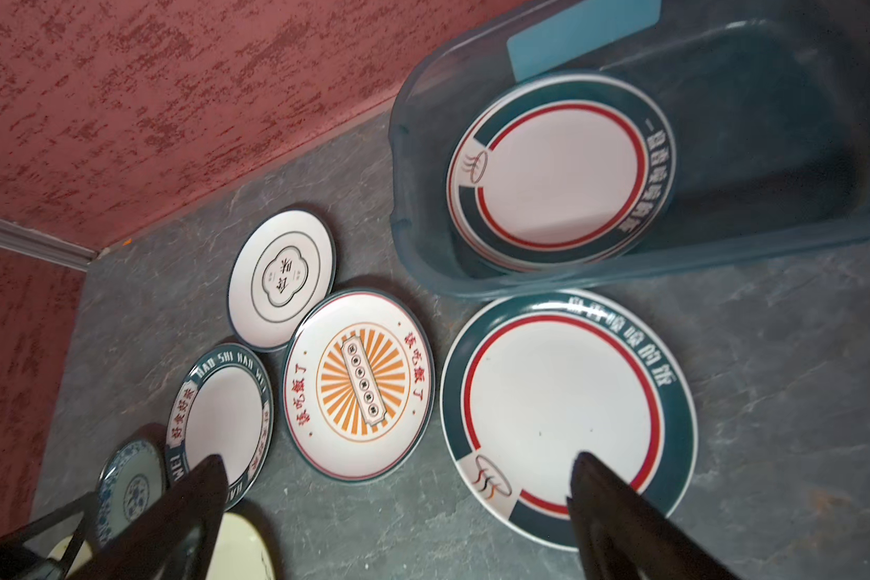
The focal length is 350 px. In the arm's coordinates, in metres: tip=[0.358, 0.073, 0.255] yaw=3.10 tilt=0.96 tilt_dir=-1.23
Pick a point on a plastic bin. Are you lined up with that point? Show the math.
Plastic bin: pixel (777, 151)
Where the gripper would land if it went straight down: (523, 446)
Gap right in the picture ≈ 0.218 m
Gap up in the picture ≈ 0.197 m
Picture right, in the arm's axes = (cos(yaw), sin(yaw)) = (cos(3.10), sin(3.10)) = (-0.999, 0.042)
Picture up, in the arm's axes = (-sin(yaw), cos(yaw)) = (-0.042, -0.999)
Move = gap right × picture right + gap up × picture up = 0.218 × (-0.999, 0.042) + 0.197 × (-0.042, -0.999) = (-0.226, -0.188) m
New position = tip + move = (0.358, 0.073) + (-0.226, -0.188) = (0.132, -0.115) m
Length of the move = √((-0.226)² + (-0.188)²) = 0.294 m
Lined up (within 0.02 m)? 0.294 ≥ 0.02, so no
